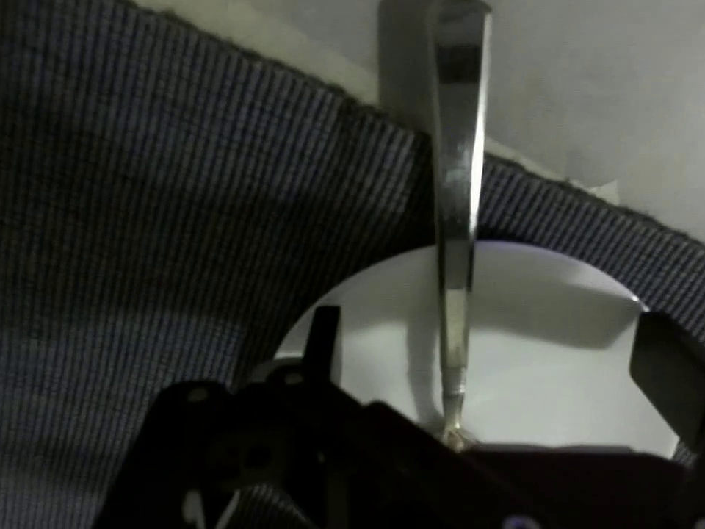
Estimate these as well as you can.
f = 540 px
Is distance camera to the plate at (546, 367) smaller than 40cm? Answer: yes
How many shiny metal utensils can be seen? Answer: Just one
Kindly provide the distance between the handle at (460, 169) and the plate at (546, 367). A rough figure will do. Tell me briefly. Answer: The distance is about 7cm.
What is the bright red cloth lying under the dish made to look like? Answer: The cloth is dark gray, not red, with a ribbed look.
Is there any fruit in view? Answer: No, there isn't any fruit in view.
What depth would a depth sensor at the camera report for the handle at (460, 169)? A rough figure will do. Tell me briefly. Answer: Roughly 14cm.
